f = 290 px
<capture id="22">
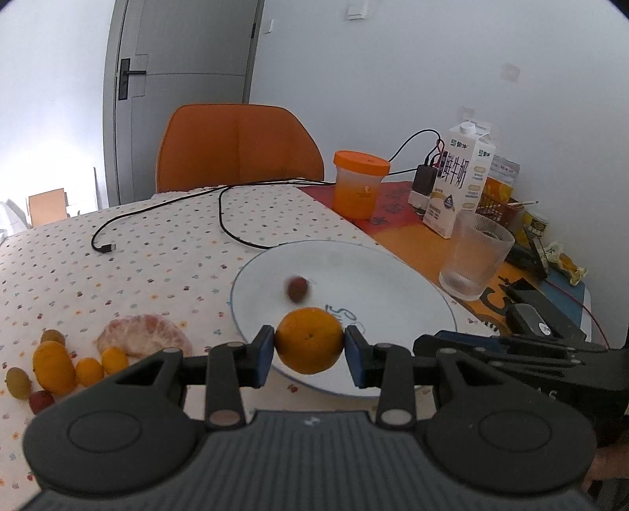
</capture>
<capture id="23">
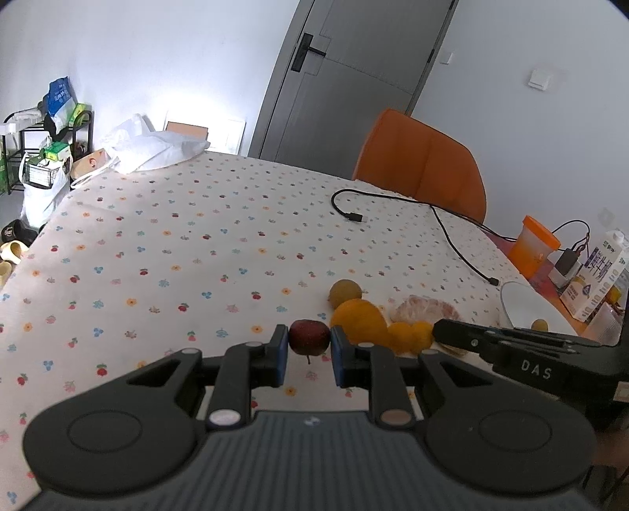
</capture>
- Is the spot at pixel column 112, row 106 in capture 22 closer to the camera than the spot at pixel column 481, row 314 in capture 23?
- No.
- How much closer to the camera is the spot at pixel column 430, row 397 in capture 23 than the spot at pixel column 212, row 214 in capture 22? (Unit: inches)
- 14.6in.
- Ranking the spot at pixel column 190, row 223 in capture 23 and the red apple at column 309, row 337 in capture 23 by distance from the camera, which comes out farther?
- The spot at pixel column 190, row 223 in capture 23.
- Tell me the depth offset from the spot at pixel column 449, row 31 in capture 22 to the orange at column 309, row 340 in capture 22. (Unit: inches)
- About -18.8in.
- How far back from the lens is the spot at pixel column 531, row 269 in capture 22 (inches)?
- About 18.3in.
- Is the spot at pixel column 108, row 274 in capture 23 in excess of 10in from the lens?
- No.
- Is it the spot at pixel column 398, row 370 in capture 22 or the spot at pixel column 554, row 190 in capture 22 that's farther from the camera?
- The spot at pixel column 554, row 190 in capture 22.
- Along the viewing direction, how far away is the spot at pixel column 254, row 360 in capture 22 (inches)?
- About 4.0in.
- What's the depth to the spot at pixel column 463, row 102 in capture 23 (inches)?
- About 46.8in.
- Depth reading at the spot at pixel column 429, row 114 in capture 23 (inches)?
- About 56.8in.
